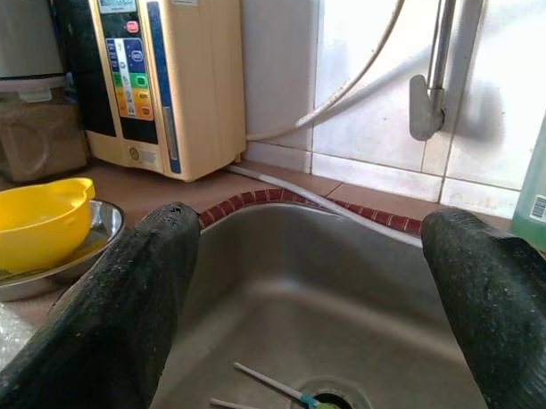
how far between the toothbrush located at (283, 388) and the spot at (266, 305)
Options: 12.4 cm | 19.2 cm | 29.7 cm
12.4 cm
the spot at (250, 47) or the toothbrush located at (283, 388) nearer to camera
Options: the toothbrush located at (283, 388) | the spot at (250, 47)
the toothbrush located at (283, 388)
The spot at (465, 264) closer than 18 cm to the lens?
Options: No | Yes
Yes
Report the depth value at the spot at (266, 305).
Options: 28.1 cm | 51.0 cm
51.0 cm
